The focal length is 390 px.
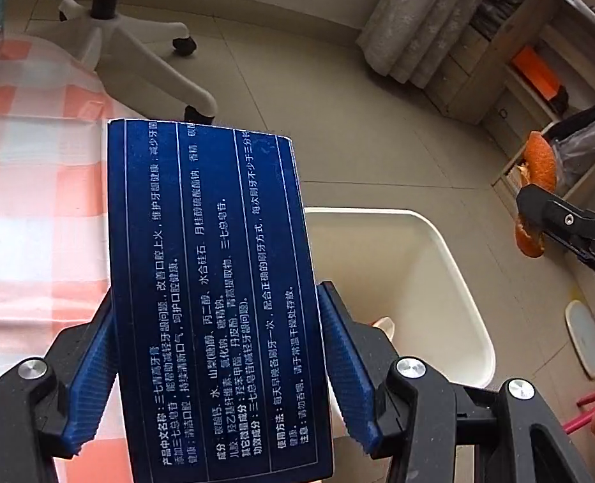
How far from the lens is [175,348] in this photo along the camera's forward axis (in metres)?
0.09

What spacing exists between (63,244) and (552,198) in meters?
0.32

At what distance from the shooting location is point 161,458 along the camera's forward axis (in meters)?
0.09

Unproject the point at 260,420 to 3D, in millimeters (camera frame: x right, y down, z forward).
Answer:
(-8, 48, 97)

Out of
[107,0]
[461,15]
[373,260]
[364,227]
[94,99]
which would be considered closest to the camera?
[94,99]

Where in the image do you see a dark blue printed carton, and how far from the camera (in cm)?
(214, 284), 10.0 cm

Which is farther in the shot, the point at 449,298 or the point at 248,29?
the point at 248,29

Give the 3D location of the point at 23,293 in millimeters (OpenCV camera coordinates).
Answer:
(-180, 40, 215)

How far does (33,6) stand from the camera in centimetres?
79.3

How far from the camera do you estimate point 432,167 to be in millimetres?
1150

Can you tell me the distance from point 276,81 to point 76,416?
1090 mm

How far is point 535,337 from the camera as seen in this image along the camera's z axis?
90.8cm

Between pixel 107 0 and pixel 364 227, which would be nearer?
pixel 364 227

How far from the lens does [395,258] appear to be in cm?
48.3

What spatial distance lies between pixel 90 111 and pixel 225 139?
0.960 feet

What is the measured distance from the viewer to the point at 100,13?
590 millimetres

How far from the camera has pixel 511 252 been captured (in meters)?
1.09

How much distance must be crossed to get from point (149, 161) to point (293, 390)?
0.240ft
